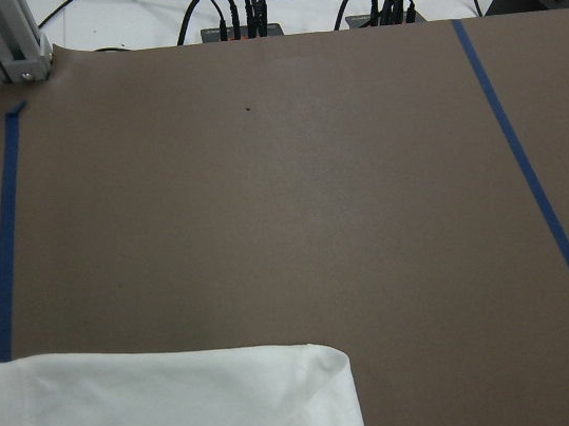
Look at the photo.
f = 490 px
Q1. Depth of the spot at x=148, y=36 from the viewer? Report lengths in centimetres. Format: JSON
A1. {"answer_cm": 57.6}

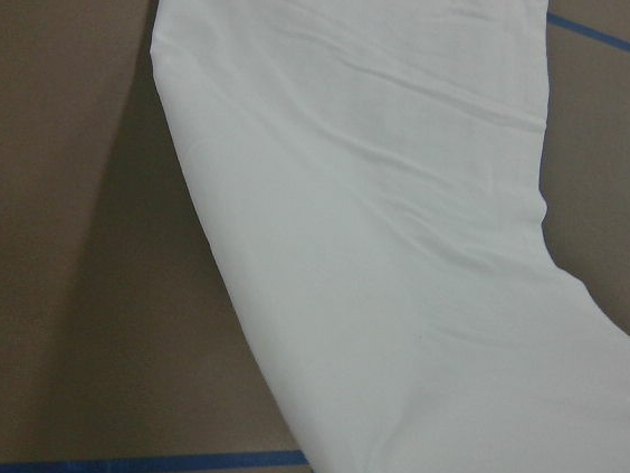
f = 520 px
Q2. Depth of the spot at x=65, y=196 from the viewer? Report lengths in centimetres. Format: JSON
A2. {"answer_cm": 32.0}

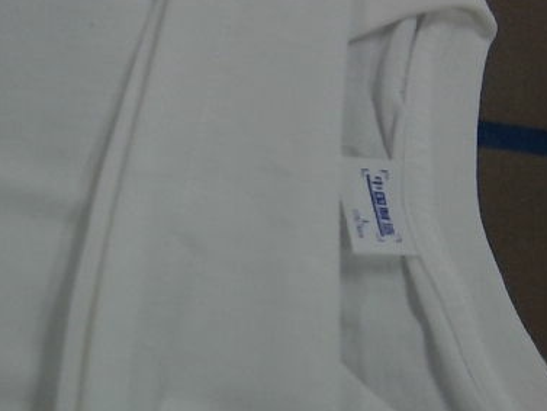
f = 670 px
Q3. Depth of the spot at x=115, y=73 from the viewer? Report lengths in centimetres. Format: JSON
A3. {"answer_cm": 18.1}

